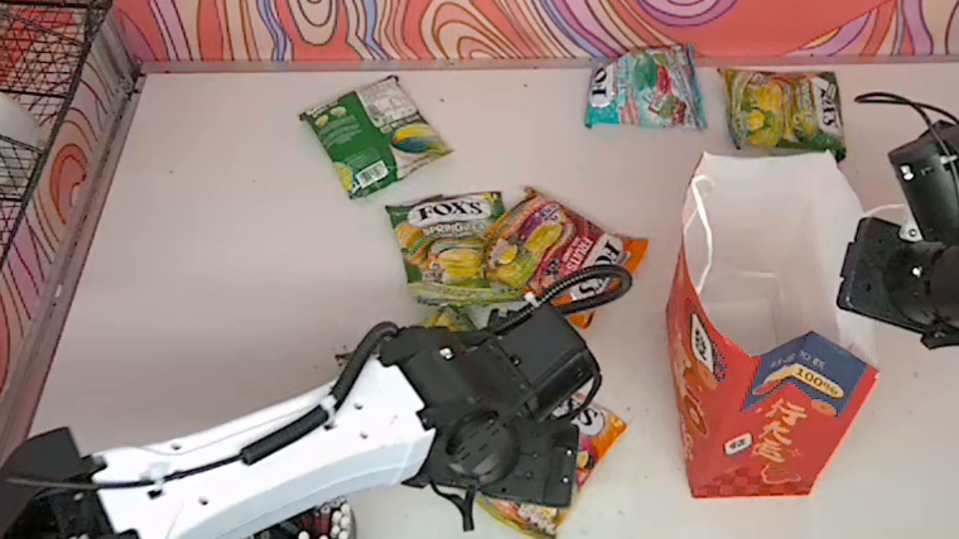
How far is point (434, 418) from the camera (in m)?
0.540
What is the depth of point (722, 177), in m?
0.795
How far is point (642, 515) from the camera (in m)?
0.865
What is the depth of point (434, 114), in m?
1.169
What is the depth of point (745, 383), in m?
0.709
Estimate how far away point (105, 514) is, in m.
0.442
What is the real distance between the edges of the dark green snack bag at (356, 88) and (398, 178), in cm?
13.9
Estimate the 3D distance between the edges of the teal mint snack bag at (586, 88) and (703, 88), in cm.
15.3
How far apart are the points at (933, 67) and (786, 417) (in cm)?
68.7
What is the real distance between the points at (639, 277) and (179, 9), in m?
0.687
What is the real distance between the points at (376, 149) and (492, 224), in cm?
18.3
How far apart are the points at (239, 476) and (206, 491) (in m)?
0.017
